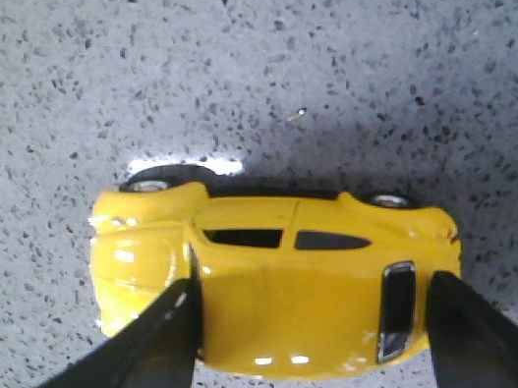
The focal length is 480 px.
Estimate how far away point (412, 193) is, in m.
0.14
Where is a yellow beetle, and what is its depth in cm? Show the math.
Pixel: (316, 280)
Endpoints: (92, 253), (425, 298)
Size in the image = √((425 − 92)² + (298 − 253)²) = 336 px
Real size ≈ 8.3 cm
Depth = focal length × real size / size in the image = 480 × 8.3 / 336 = 11.9 cm
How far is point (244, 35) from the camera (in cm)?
13.7
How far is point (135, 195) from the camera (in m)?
0.13
